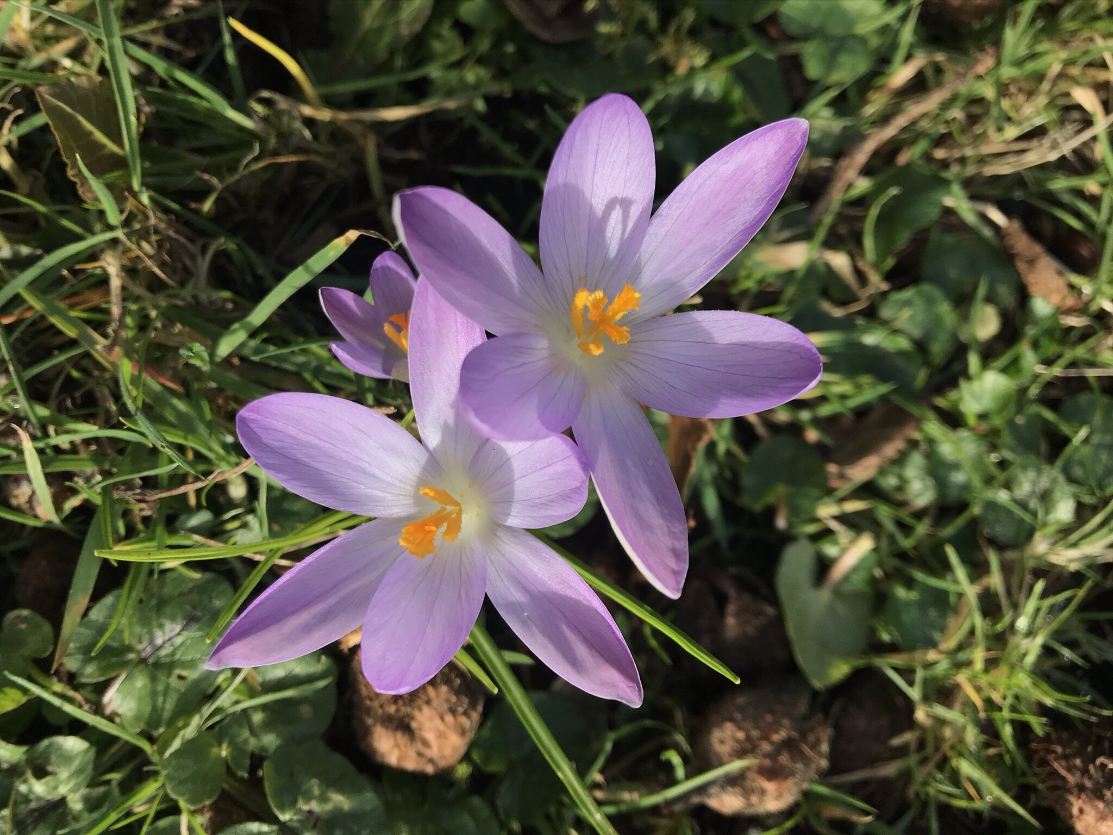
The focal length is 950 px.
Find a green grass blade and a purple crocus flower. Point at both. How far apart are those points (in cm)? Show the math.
Green grass blade: pixel (226, 549), depth ≈ 13.2 cm
Purple crocus flower: pixel (618, 309), depth ≈ 12.6 cm
Difference across the image ≈ 6.3 cm
Depth difference = 13.2 - 12.6 = 0.6 cm
Straight-line distance = √(difference across the image² + depth difference²) = √(6.3² + 0.6²) = 6.3 cm
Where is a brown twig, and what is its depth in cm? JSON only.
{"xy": [892, 129], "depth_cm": 18.4}
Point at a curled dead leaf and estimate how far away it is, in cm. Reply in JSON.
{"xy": [1037, 267], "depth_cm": 18.8}
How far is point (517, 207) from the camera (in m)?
0.18
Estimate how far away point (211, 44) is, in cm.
16.9
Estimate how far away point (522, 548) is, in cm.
12.6
